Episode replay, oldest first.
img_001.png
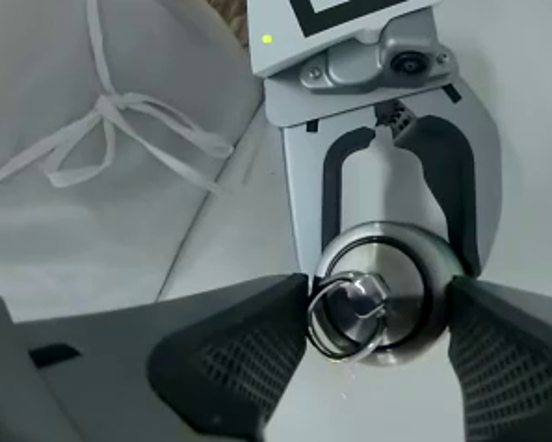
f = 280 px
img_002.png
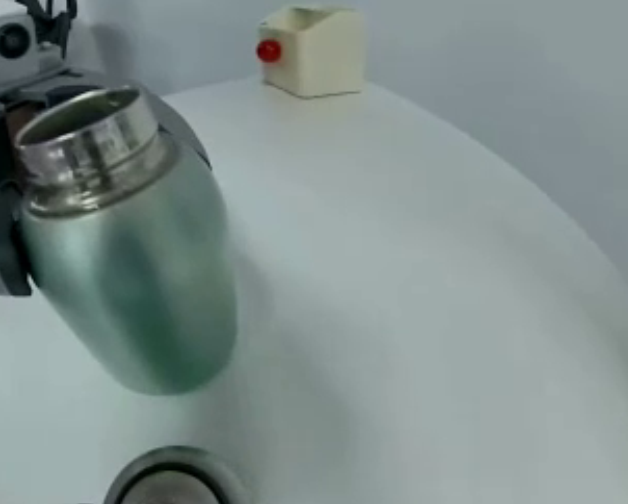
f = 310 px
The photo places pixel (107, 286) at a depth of 6.9 cm.
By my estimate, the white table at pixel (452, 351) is 18.5 cm from the camera.
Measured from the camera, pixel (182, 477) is 7.1 cm away.
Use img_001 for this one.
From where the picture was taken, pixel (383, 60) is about 9.6 cm away.
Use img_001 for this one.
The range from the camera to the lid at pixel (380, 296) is 9.0 cm.
